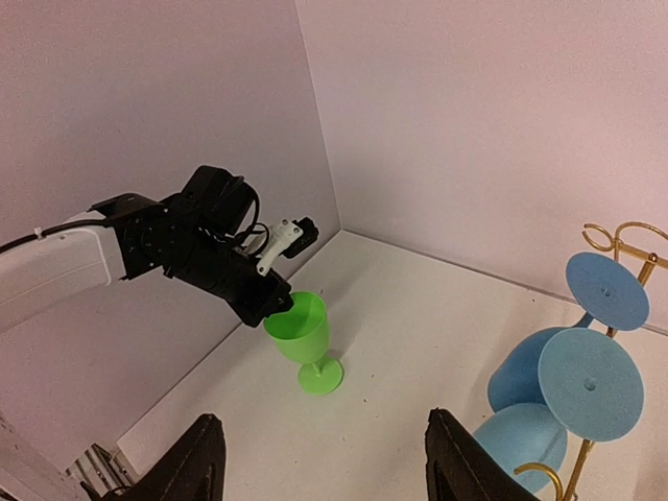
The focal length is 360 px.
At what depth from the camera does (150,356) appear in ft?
1.82

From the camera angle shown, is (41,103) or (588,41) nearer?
(41,103)

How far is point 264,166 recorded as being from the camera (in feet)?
2.17

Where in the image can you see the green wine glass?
(304, 341)

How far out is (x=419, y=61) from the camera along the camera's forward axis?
53.5 cm

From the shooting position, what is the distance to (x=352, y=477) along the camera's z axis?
1.439ft

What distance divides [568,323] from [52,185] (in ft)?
2.80

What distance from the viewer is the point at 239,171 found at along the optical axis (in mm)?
617

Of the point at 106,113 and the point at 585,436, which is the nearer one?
the point at 585,436

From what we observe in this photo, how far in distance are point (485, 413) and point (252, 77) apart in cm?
67.3

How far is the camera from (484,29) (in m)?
0.44

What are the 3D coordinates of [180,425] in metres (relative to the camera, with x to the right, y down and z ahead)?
(-0.257, 0.305, 0.542)

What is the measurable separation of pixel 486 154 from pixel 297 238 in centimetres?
36.8

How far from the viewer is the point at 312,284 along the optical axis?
77.1 centimetres

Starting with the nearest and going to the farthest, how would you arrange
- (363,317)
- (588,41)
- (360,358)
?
(588,41) → (360,358) → (363,317)

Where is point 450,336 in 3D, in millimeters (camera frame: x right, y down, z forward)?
(218, 151, 598)

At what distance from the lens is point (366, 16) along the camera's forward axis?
1.749 feet

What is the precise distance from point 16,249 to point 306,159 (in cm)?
60.9
